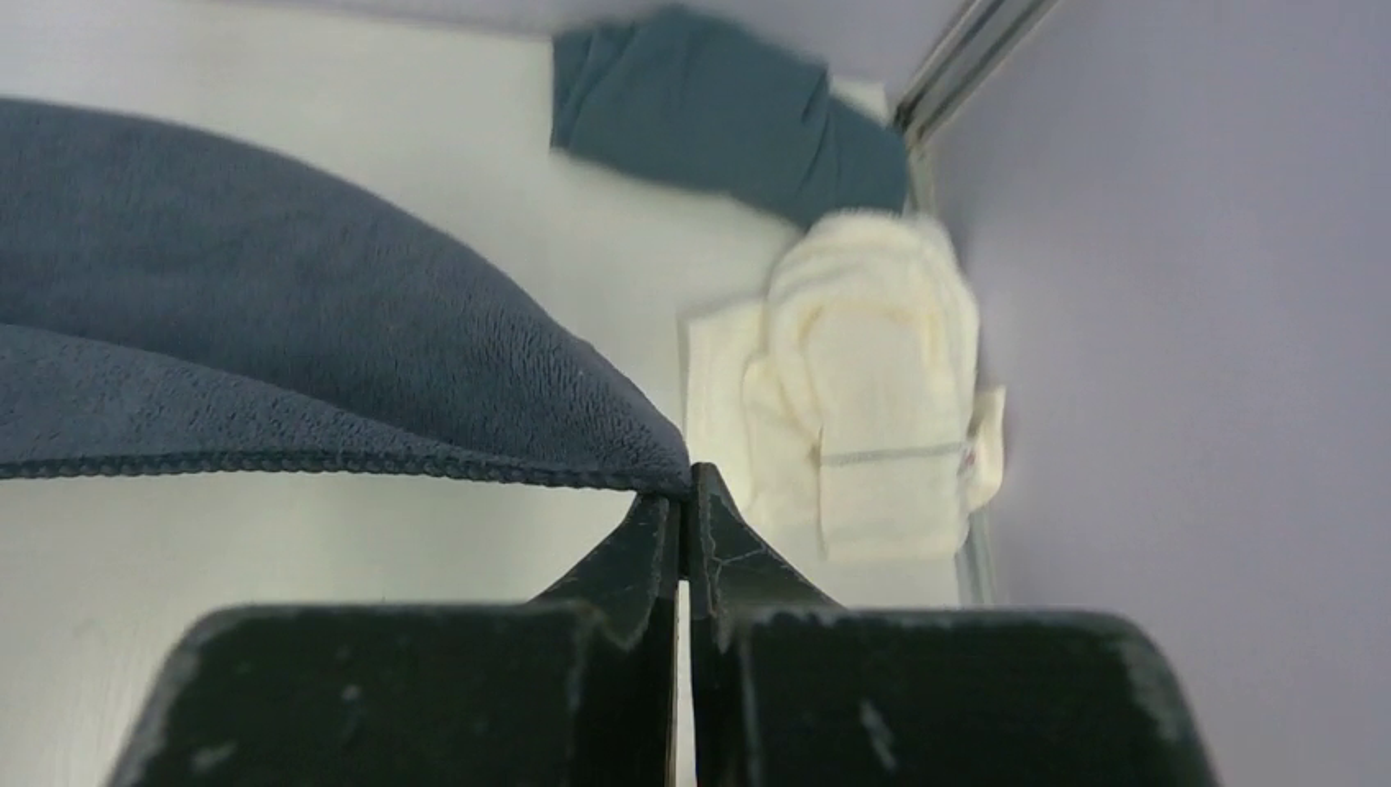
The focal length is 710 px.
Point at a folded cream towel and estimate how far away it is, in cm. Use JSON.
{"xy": [860, 394], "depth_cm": 46.3}
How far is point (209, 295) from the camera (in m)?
0.164
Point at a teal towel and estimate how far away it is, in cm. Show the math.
Pixel: (722, 107)
Edge pixels: (553, 60), (905, 166)
Size in the image = sqrt((905 - 553)^2 + (166 - 60)^2) = 368 px
True size ≈ 26.2 cm
Distance from the camera = focal length * true size / size in the image = 710 * 26.2 / 368 = 50.5 cm
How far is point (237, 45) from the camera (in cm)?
45.5
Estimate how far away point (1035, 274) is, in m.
0.495
